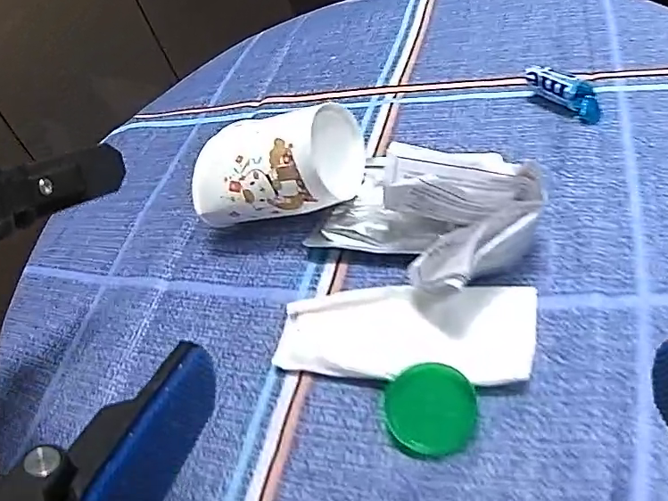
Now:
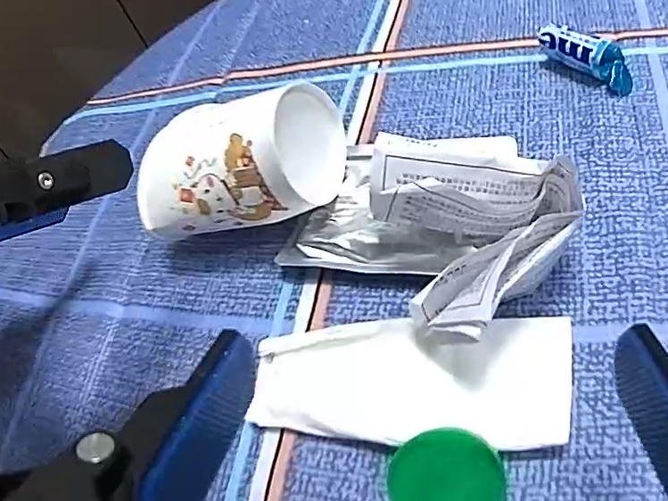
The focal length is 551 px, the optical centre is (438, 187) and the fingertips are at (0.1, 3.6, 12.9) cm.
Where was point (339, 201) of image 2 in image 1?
[357, 200]
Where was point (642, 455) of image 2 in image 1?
[590, 395]
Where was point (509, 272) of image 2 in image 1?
[485, 242]
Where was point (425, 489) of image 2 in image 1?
[413, 416]
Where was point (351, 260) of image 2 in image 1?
[366, 243]
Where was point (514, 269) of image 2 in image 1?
[486, 243]
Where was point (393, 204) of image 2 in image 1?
[401, 195]
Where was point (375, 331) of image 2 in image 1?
[381, 295]
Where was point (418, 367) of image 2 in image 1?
[414, 323]
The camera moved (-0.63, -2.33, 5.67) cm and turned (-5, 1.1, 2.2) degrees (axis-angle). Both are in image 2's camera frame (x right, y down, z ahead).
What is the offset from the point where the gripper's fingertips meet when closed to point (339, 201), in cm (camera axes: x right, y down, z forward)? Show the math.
In image 1: (357, 200)
Lens distortion: small
With the camera's turn undone = (357, 200) rotated by (5, -1.1, -2.2) degrees = (346, 155)
Parallax in y = 155 - 201 = -46 px
Pixels from centre = 155 - 187 = -32 px
Depth = (focal length · move down - pixels from centre · move ahead) / parallax = (551 · (-2.33) - (-32) · 5.67) / (-46) = (-1283.83 - (-181.44)) / (-46) = -1102.39 / (-46) = 24.0 cm
Right of the camera = (x - centre x) · depth / focal length = (339 - 438) · 24.0 / 551 = -4.3 cm
Down from the camera = (y - centre y) · depth / focal length = (201 - 187) · 24.0 / 551 = 0.6 cm
From the fingertips = (right, down, depth) - fingertips = (-4.3, 0.6, 24.0) - (0.1, 3.6, 12.9) = (-4.4, -3.0, 11.1) cm
Would the fingertips close on that exact spot? no
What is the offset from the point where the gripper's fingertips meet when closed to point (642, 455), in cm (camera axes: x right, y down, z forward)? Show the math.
In image 1: (590, 395)
Lens distortion: too large to triangulate
Estimated depth ≈ 15.0 cm
Right of the camera ≈ 6.4 cm
Down from the camera ≈ 8.4 cm
From the fingertips = (right, down, depth) - fingertips = (6.4, 8.4, 15.0) - (0.1, 3.6, 12.9) = (6.3, 4.8, 2.1) cm
Would the fingertips close on that exact spot? no
